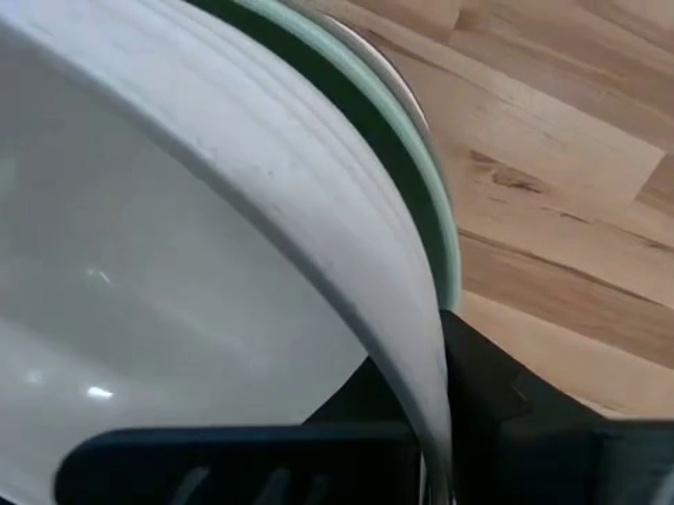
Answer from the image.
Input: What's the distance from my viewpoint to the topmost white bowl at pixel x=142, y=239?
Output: The camera depth at the topmost white bowl at pixel x=142, y=239 is 13.6 cm.
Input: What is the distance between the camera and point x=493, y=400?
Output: The distance between the lens and point x=493, y=400 is 6.3 cm.
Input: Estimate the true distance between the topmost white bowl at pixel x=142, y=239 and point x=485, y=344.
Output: The distance from the topmost white bowl at pixel x=142, y=239 to point x=485, y=344 is 10.1 cm.
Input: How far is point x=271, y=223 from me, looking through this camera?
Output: The camera is separated from point x=271, y=223 by 5.7 cm.
